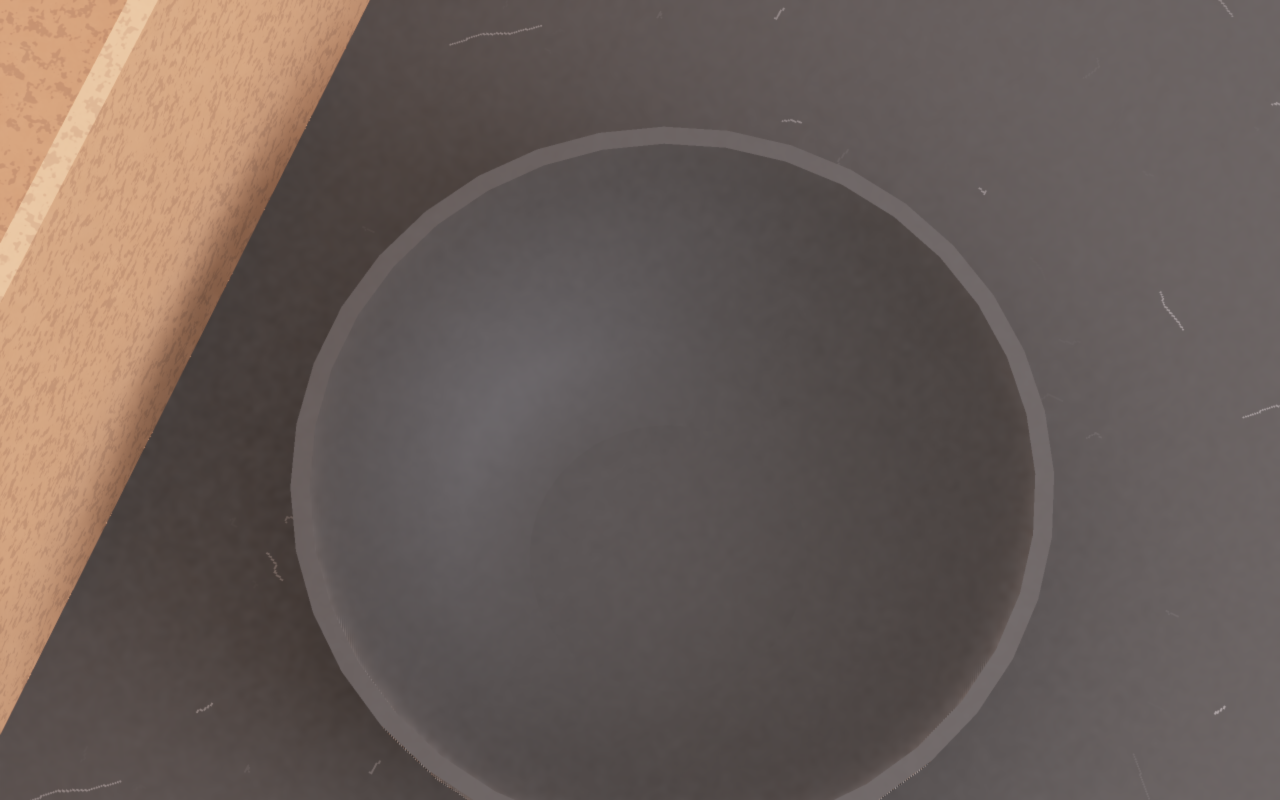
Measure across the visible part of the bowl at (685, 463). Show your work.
True span ≈ 12.1 cm
Opposite edges: (293, 463), (1052, 463)
Apparent span = 1052 − 293 = 759 px
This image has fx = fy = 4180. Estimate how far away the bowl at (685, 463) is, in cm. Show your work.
Depth = focal length × true span / apparent span = 4180 × 12.1 / 759 = 66.6 cm
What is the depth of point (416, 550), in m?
0.69
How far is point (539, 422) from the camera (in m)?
0.71
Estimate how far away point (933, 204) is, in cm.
72.8
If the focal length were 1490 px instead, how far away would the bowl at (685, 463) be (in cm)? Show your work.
Depth = focal length × true span / apparent span = 1490 × 12.1 / 759 = 23.8 cm
